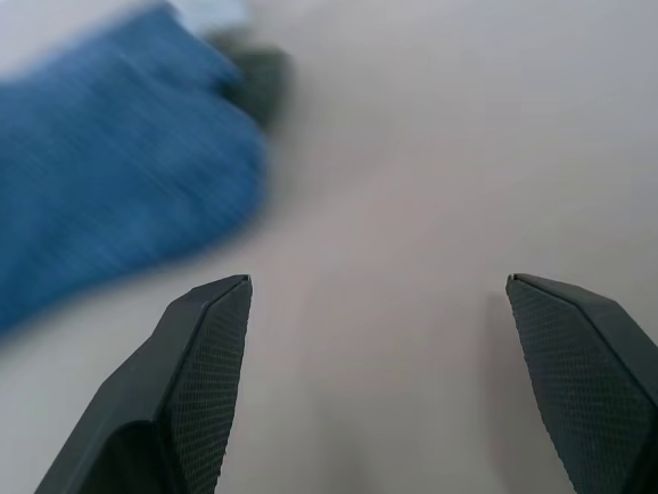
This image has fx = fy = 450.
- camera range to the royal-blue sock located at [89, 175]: 16.0 cm
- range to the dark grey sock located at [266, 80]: 16.6 cm
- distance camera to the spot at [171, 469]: 5.9 cm
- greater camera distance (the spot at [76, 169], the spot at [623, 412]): the spot at [76, 169]
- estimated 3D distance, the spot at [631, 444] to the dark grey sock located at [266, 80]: 15.3 cm
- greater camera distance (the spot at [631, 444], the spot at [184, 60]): the spot at [184, 60]
